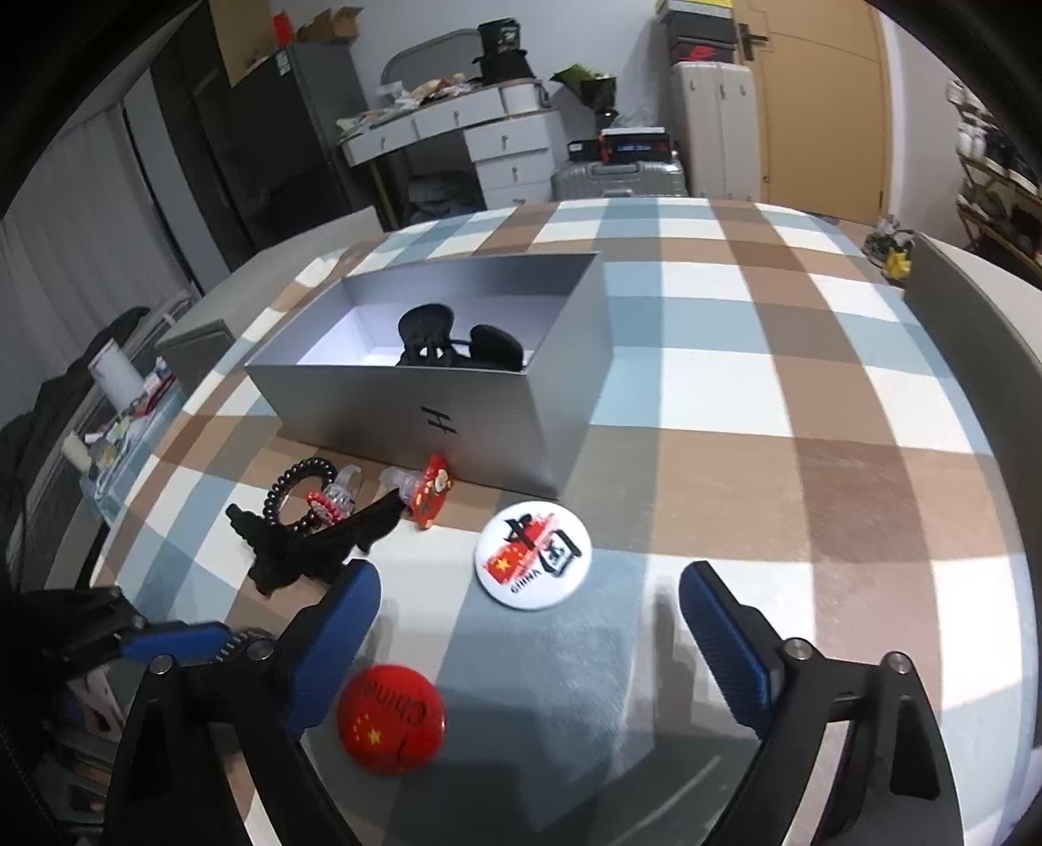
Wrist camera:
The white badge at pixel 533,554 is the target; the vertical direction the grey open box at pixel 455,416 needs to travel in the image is down.
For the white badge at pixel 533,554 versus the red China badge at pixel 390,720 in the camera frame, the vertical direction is up.
